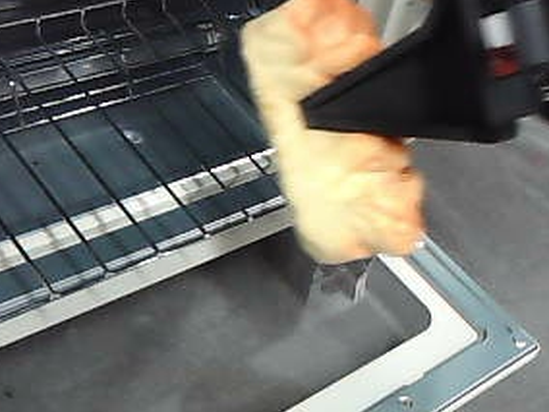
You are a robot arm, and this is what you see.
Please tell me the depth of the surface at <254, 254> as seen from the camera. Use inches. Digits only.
19.2
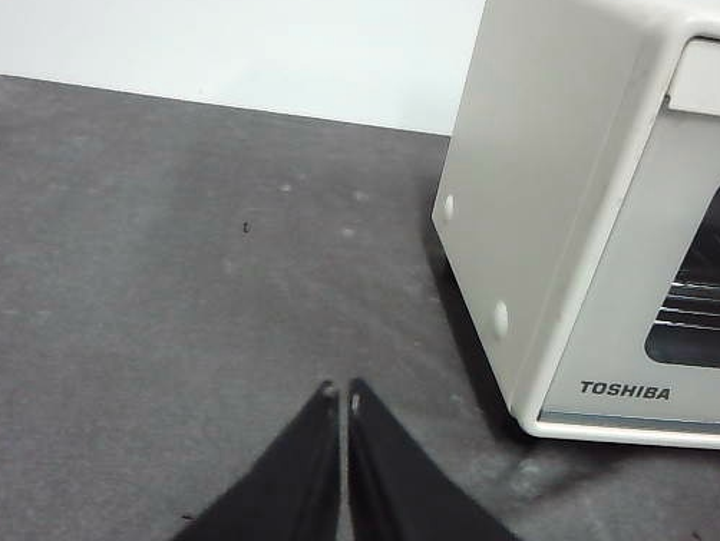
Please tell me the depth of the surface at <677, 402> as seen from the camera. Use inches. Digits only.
11.6
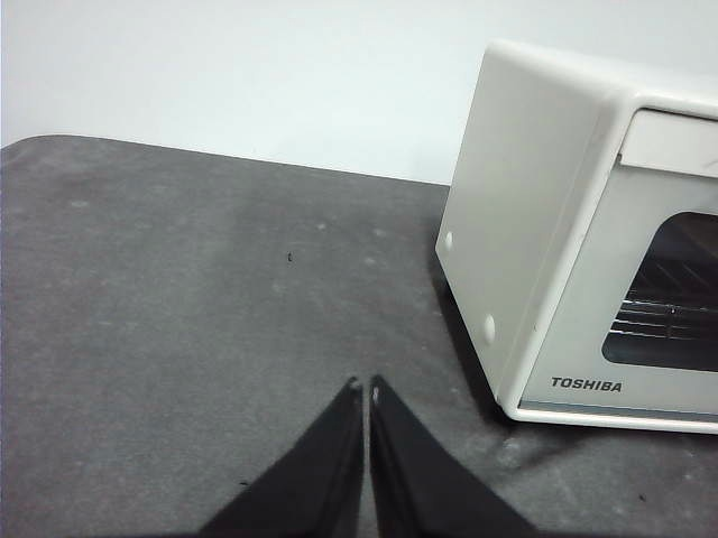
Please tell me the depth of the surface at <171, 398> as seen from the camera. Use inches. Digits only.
11.4
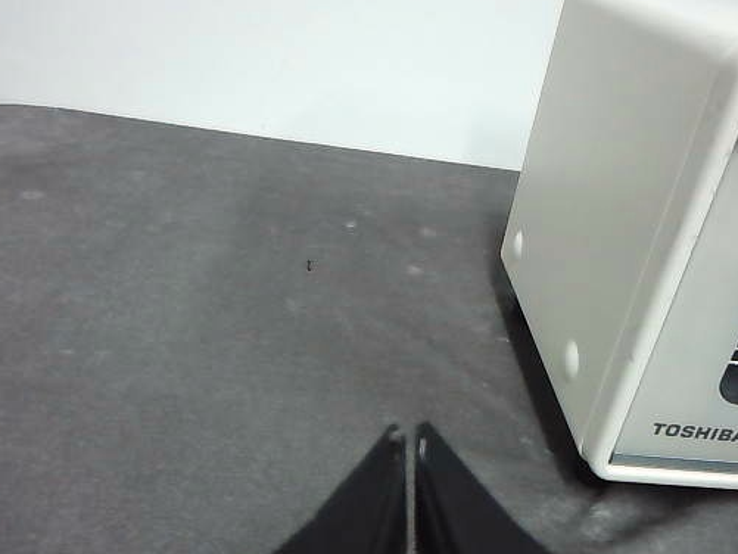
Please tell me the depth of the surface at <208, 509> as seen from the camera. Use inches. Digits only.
10.7
